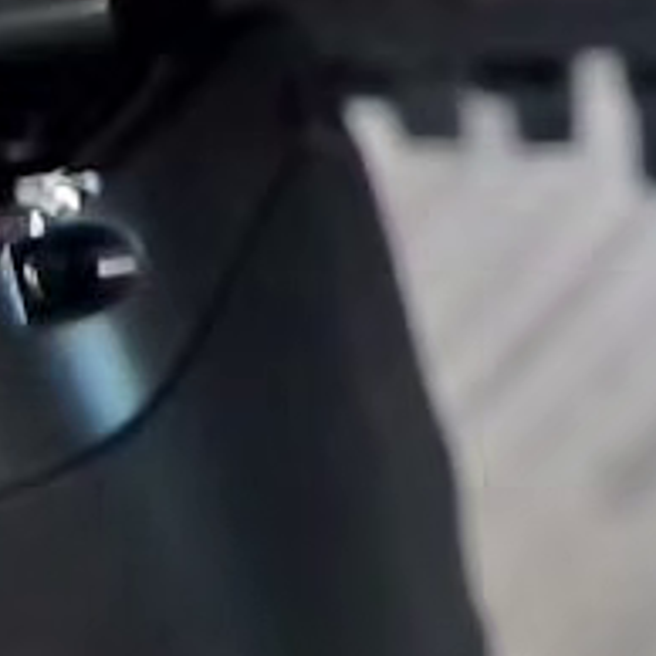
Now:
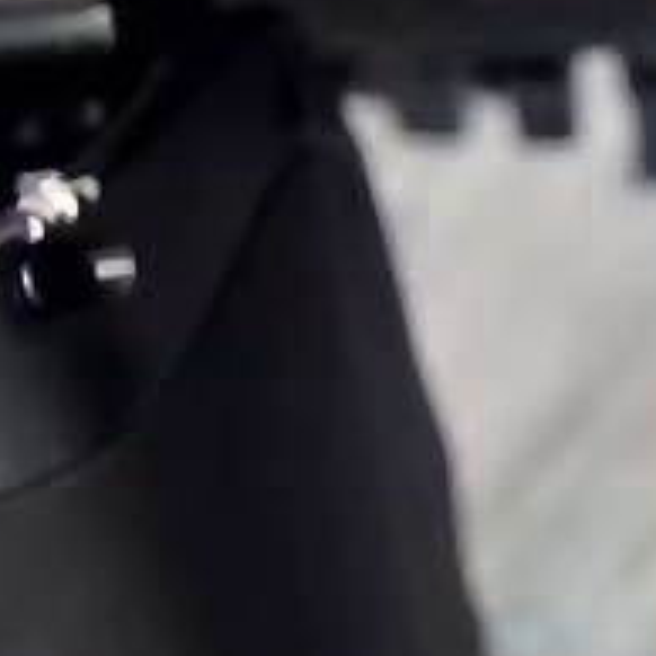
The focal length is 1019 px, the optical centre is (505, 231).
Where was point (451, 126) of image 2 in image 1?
on the gripper
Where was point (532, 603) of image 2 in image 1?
out of view
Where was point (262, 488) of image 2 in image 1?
on the gripper
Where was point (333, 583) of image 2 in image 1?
on the gripper
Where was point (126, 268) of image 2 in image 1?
on the gripper
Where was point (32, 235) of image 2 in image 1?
on the gripper
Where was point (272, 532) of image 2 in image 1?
on the gripper
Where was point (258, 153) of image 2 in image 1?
on the gripper
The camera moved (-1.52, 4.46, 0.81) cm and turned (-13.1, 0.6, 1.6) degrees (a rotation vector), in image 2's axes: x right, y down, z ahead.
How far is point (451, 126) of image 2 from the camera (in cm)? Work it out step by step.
Same point in image 1: it moves with the camera, so can't triangulate
Estimated depth ≈ 8.9 cm
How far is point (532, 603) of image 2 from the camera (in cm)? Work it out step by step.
Same point in image 1: out of view, so can't triangulate
Estimated depth ≈ 68.3 cm
